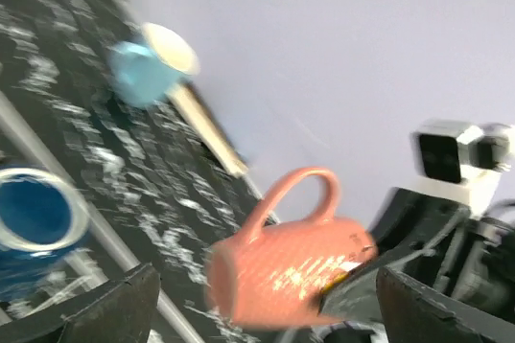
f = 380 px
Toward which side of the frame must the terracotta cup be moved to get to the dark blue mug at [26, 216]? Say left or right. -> left
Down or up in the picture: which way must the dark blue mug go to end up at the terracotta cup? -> down
